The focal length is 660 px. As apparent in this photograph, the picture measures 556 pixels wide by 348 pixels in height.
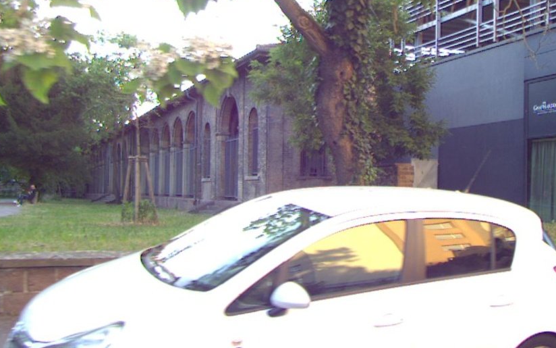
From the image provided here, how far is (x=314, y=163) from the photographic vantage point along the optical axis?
26.8 meters

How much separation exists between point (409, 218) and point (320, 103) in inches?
235

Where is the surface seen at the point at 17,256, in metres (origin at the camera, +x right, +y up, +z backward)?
(-2.65, -0.81, -6.85)

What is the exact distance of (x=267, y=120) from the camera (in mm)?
23019

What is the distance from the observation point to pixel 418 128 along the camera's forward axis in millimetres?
18793

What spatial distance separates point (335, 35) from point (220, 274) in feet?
20.2

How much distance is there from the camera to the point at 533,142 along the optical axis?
22090 mm

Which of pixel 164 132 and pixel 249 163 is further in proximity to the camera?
pixel 164 132

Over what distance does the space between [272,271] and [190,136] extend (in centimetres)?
3099

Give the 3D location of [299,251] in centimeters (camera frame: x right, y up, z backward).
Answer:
(13, -44, -390)

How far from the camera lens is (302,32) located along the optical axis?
9.40 m

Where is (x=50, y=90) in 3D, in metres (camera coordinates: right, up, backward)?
(-15.14, 5.34, -44.86)

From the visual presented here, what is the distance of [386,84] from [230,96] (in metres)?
11.4

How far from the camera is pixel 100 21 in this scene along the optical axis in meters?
3.74

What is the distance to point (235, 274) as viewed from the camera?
372 centimetres

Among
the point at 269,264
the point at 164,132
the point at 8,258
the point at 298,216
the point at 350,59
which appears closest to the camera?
the point at 269,264

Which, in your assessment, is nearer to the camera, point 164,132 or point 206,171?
point 206,171

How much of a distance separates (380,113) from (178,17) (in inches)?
597

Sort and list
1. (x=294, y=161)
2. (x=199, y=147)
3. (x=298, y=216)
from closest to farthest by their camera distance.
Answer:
1. (x=298, y=216)
2. (x=294, y=161)
3. (x=199, y=147)

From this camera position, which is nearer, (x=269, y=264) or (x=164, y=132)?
(x=269, y=264)

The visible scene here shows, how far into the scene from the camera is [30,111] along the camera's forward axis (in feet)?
137

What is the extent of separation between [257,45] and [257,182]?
449 centimetres

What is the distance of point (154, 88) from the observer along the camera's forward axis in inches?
165
